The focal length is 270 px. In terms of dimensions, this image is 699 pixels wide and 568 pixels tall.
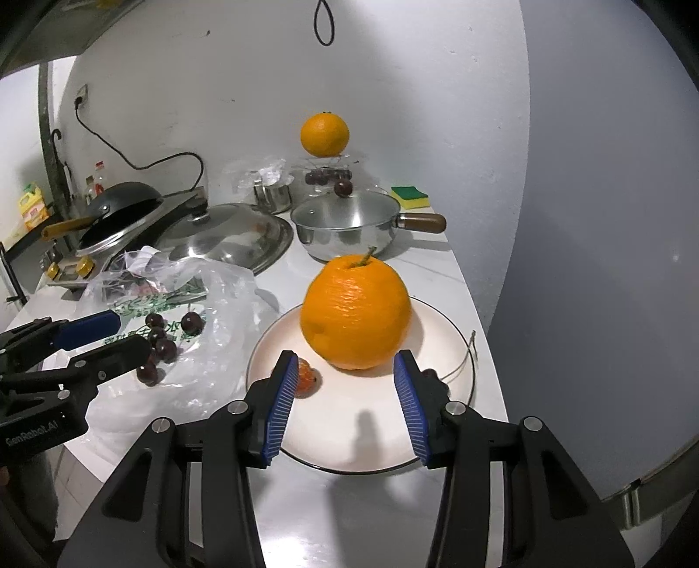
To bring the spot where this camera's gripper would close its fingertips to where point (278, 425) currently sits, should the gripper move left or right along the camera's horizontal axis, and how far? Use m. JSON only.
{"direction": "left", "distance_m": 0.023}

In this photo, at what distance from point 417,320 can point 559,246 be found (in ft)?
0.858

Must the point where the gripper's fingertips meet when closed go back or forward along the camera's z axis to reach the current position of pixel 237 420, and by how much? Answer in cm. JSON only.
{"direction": "back", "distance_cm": 6.1}

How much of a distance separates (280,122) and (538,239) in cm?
61.1

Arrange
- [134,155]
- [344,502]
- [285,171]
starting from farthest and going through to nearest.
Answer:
[134,155] → [285,171] → [344,502]

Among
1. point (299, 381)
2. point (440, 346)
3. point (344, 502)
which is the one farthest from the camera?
point (440, 346)

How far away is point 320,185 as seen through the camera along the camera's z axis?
1.669ft

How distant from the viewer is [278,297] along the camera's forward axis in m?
0.340

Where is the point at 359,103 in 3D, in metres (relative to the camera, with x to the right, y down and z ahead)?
(0.031, -0.417, 0.514)

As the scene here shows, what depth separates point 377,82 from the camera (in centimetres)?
47.8

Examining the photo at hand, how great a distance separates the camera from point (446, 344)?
0.227 meters

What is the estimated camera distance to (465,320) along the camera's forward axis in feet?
0.915

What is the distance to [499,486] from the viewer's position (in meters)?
0.131

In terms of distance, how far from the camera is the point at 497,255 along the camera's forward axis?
69.2 centimetres

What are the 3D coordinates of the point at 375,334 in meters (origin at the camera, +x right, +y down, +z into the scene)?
(0.020, 0.034, 0.185)

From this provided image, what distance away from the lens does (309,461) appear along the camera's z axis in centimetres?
14.5

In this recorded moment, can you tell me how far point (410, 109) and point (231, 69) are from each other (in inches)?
18.10

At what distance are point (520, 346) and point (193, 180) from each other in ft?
3.021

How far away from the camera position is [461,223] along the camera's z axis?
2.152ft

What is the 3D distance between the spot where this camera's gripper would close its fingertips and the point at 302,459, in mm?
81

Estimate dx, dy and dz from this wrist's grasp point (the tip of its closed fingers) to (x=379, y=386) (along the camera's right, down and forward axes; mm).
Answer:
(27, 48, 84)

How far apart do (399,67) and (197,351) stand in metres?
0.661

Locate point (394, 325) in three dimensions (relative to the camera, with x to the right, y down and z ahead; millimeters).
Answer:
(34, 29, 190)

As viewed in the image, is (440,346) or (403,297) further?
(440,346)

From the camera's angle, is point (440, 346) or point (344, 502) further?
point (440, 346)

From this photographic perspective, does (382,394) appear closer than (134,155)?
Yes
